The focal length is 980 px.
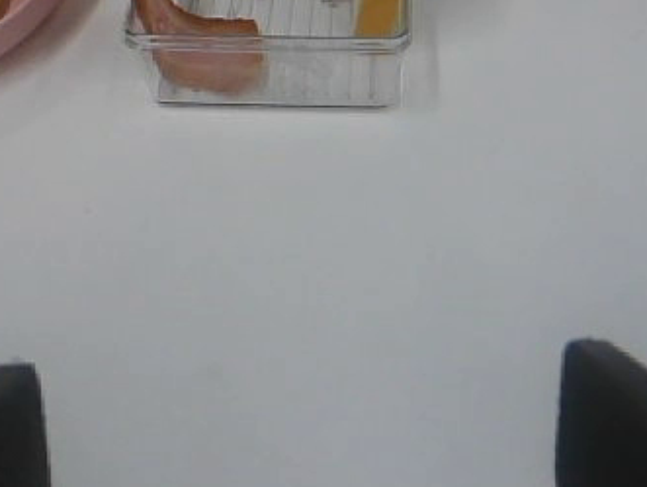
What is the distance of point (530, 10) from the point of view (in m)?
0.51

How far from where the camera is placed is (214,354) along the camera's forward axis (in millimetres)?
395

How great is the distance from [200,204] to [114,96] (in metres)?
0.09

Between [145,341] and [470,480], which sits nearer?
[470,480]

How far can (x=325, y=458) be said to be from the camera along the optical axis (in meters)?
0.37

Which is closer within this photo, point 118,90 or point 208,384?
point 208,384

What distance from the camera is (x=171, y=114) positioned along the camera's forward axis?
1.550ft

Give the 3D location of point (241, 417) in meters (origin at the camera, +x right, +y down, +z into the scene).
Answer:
(-0.032, 0.066, 0.379)

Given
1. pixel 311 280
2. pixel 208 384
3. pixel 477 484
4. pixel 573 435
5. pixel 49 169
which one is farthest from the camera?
pixel 49 169

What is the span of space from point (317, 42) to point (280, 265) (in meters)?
0.10

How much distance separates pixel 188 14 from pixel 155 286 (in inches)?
5.66

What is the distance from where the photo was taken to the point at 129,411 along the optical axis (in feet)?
1.25

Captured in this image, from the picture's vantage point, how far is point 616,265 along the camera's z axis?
16.35 inches

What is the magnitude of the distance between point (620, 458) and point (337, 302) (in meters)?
0.30

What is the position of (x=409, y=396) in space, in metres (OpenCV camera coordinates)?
(0.033, 0.058, 0.383)

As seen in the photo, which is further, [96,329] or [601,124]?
[601,124]

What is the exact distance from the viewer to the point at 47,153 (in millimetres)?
461

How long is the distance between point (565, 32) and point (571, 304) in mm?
163

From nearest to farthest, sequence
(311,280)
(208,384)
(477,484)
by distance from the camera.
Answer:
(477,484) < (208,384) < (311,280)

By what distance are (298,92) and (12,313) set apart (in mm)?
166

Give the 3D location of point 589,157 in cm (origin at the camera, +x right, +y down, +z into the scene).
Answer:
(12.1, -4.0, 45.0)

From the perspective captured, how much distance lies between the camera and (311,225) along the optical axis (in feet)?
1.42

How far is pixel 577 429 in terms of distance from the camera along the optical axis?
0.12 meters
